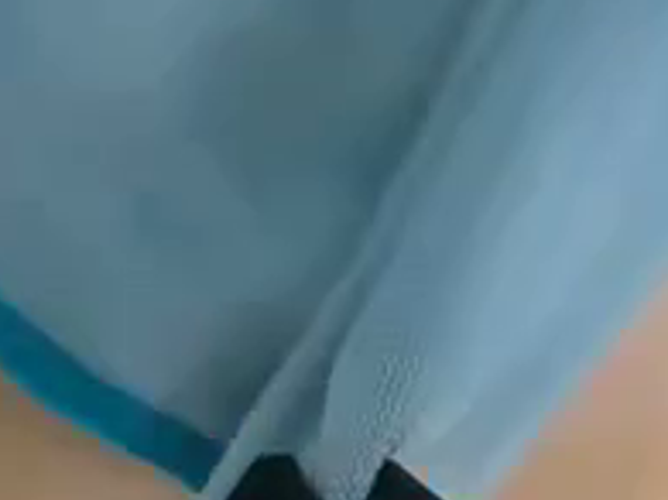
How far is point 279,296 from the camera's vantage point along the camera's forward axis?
127 millimetres

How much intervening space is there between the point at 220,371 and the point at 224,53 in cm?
3.6

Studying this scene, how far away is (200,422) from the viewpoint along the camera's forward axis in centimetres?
12.6

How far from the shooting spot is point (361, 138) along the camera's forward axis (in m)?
0.129

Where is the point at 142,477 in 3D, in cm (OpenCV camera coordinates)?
(-2.2, 2.6, 12.6)

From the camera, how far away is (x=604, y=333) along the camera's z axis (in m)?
0.155

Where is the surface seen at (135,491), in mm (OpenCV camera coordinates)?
(-23, 28, 126)

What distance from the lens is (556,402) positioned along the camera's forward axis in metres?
0.154

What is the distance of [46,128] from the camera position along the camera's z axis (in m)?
0.115

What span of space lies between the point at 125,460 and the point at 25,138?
1.50 inches

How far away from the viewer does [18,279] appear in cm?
11.6

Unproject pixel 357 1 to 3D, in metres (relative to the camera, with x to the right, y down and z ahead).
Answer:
(0.002, -0.028, 0.128)

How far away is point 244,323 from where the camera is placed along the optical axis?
126 mm

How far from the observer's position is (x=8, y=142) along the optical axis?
114 millimetres
